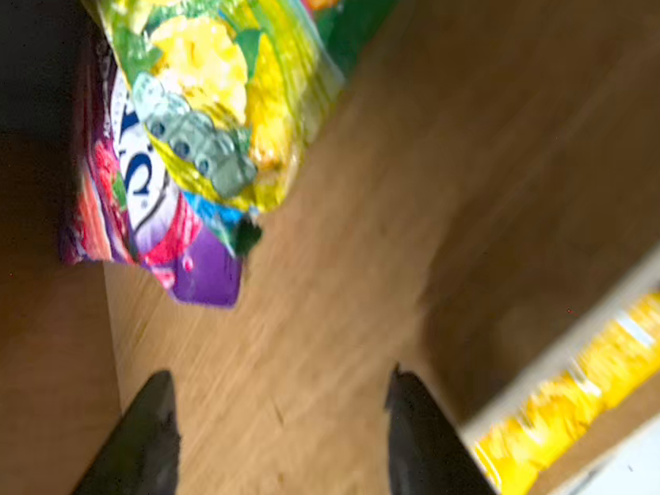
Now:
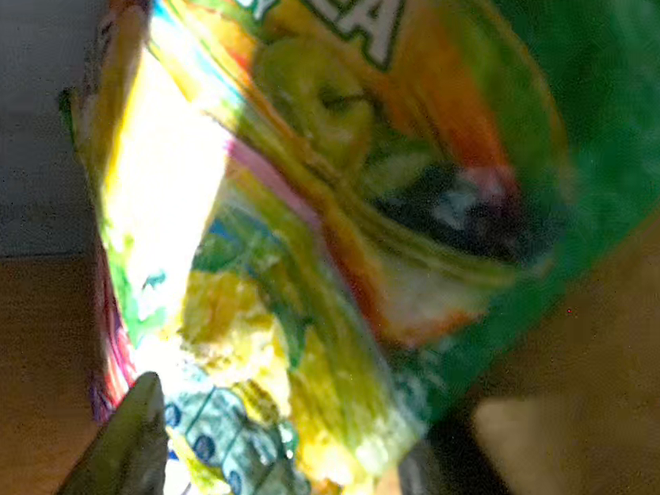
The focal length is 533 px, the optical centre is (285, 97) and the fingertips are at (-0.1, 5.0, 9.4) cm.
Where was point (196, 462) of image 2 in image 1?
[175, 158]
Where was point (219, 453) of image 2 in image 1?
[192, 152]
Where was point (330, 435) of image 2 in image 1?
[276, 105]
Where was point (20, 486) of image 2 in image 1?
out of view
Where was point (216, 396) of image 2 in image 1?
[192, 116]
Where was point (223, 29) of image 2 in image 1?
out of view
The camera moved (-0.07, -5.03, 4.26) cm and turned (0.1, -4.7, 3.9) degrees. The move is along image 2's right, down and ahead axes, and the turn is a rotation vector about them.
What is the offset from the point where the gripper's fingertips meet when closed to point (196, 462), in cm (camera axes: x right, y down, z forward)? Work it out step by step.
Same point in image 1: (175, 158)
Lens distortion: small
Without the rotation = (175, 158) rotated by (-0.1, 4.7, -3.9) degrees = (224, 164)
Parallax in y = 164 - 462 = -298 px
Pixels from centre = 164 - 97 = 67 px
Depth = (focal length · move down - pixels from centre · move ahead) / parallax = (533 · (-5.03) - 67 · 4.26) / (-298) = (-2680.99 - 285.42) / (-298) = -2966.41 / (-298) = 10.0 cm
Right of the camera ≈ -1.6 cm
Down from the camera ≈ 6.4 cm
From the fingertips = (right, down, depth) - fingertips = (-1.6, 6.4, 10.0) - (-0.1, 5.0, 9.4) = (-1.5, 1.4, 0.6) cm
Is that point where the fingertips would close? maybe
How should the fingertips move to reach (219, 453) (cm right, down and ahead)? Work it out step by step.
Same point in image 1: (192, 152)
Lens distortion: small
Without the rotation = (192, 152) rotated by (-0.1, 4.7, -3.9) degrees = (240, 157)
Parallax in y = 157 - 453 = -296 px
Pixels from centre = 157 - 97 = 60 px
Depth = (focal length · move down - pixels from centre · move ahead) / parallax = (533 · (-5.03) - 60 · 4.26) / (-296) = (-2680.99 - 255.6) / (-296) = -2936.59 / (-296) = 9.9 cm
Right of the camera ≈ -1.2 cm
Down from the camera ≈ 6.2 cm
From the fingertips = (right, down, depth) - fingertips = (-1.2, 6.2, 9.9) - (-0.1, 5.0, 9.4) = (-1.1, 1.2, 0.5) cm
Is that point where the fingertips would close? maybe
